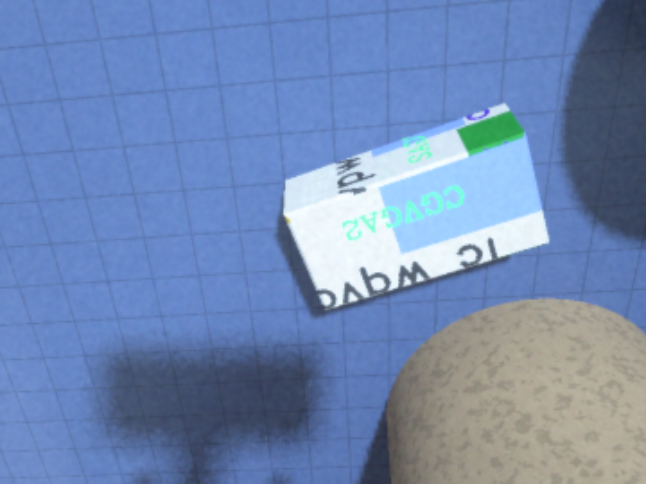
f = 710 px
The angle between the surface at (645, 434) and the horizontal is 89 deg.
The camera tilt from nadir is 30 deg.
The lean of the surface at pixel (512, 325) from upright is 3 deg.
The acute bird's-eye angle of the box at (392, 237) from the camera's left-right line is 20 deg.
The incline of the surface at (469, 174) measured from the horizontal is 0 deg.
